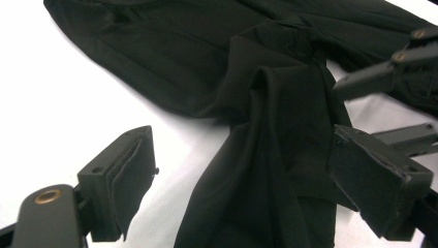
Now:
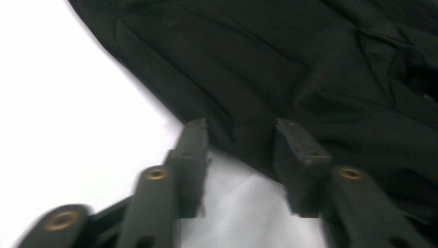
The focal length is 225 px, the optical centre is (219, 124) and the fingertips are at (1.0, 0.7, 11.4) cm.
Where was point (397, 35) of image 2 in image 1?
[300, 21]
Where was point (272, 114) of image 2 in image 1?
[210, 85]
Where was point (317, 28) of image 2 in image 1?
[245, 25]
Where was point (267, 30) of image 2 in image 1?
[206, 32]
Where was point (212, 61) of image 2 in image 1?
[167, 58]
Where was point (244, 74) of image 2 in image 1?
[190, 63]
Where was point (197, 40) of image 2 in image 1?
[155, 46]
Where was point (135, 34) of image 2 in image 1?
[111, 47]
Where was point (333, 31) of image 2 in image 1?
[256, 26]
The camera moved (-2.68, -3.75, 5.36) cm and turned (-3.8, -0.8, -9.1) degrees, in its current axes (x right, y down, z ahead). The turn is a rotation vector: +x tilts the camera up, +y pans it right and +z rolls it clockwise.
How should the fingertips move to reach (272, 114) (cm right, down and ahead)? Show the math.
In image 1: (210, 85)
Lens distortion: small
Without the rotation = (210, 85) rotated by (3.8, 0.8, 9.1) degrees = (221, 69)
Disparity in x = 221 - 272 = -51 px
Pixels from centre = 221 - 219 = 2 px
Depth = (focal length × move right - pixels from centre × move ahead) / disparity = (225 × (-2.68) - 2 × 5.36) / (-51) = (-603 - 10.72) / (-51) = -613.72 / (-51) = 12.0 cm
Right of the camera = (x - centre x) × depth / focal length = (272 - 219) × 12.0 / 225 = 2.8 cm
Down from the camera = (y - centre y) × depth / focal length = (114 - 124) × 12.0 / 225 = -0.5 cm
Offset = (right, down, depth) - fingertips = (2.8, -0.5, 12.0) - (1.0, 0.7, 11.4) = (1.8, -1.2, 0.6) cm
Would the fingertips close on that exact spot? maybe
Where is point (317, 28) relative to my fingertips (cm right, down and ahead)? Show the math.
In image 1: (245, 25)
Lens distortion: small
Without the rotation = (245, 25) rotated by (3.8, 0.8, 9.1) degrees = (266, 12)
Disparity in x = 266 - 317 = -51 px
Pixels from centre = 266 - 219 = 47 px
Depth = (focal length × move right - pixels from centre × move ahead) / disparity = (225 × (-2.68) - 47 × 5.36) / (-51) = (-603 - 251.92) / (-51) = -854.92 / (-51) = 16.8 cm
Right of the camera = (x - centre x) × depth / focal length = (317 - 219) × 16.8 / 225 = 7.3 cm
Down from the camera = (y - centre y) × depth / focal length = (28 - 124) × 16.8 / 225 = -7.2 cm
Offset = (right, down, depth) - fingertips = (7.3, -7.2, 16.8) - (1.0, 0.7, 11.4) = (6.3, -7.9, 5.4) cm
Would the fingertips close on that exact spot? no
